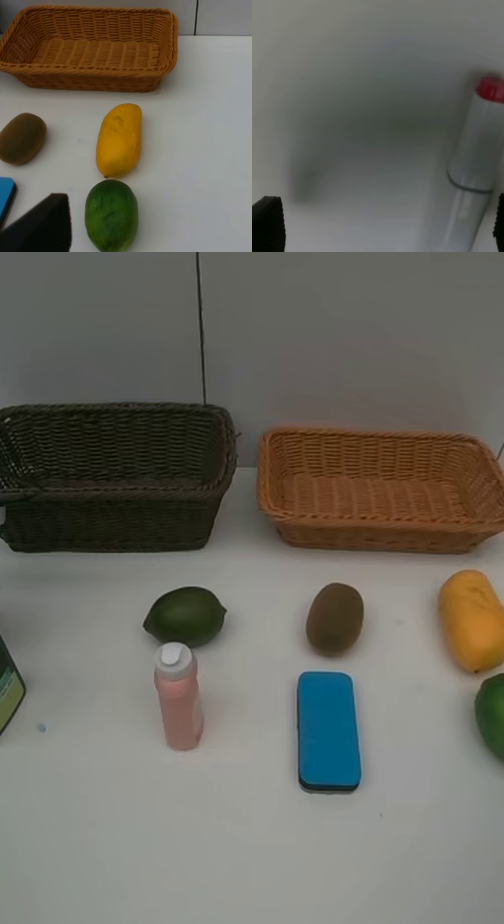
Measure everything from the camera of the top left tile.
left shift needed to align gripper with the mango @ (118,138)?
yes

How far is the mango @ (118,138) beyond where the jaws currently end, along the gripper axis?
~0.271m

